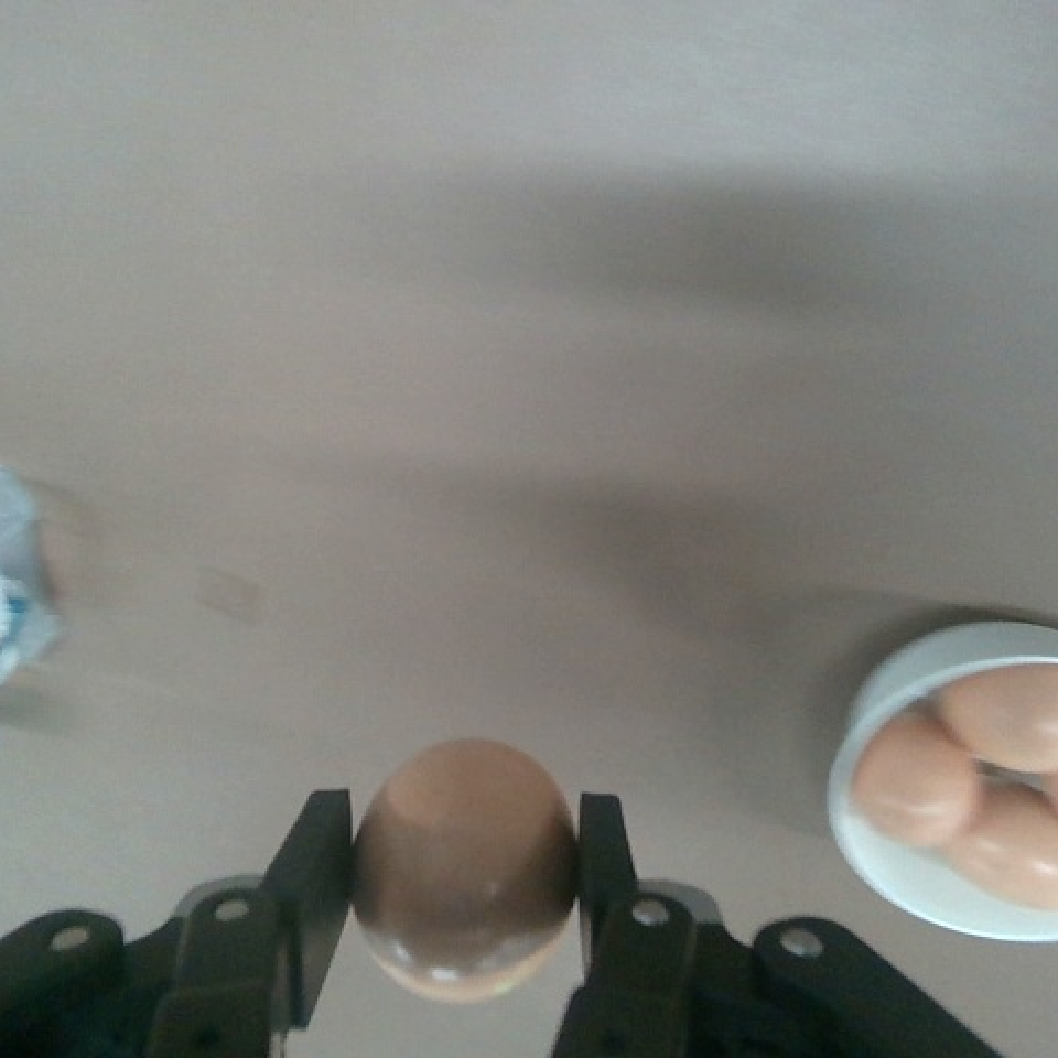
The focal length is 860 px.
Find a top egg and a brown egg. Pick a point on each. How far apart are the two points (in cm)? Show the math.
Top egg: pixel (1028, 717), depth ≈ 26.2 cm
Brown egg: pixel (1021, 854), depth ≈ 29.0 cm
Difference across the image ≈ 5.5 cm
Depth difference = 29.0 - 26.2 = 2.8 cm
Straight-line distance = √(difference across the image² + depth difference²) = √(5.5² + 2.8²) = 6.2 cm
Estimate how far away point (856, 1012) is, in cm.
9.5
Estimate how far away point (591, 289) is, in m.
0.292
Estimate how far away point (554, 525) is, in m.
0.332
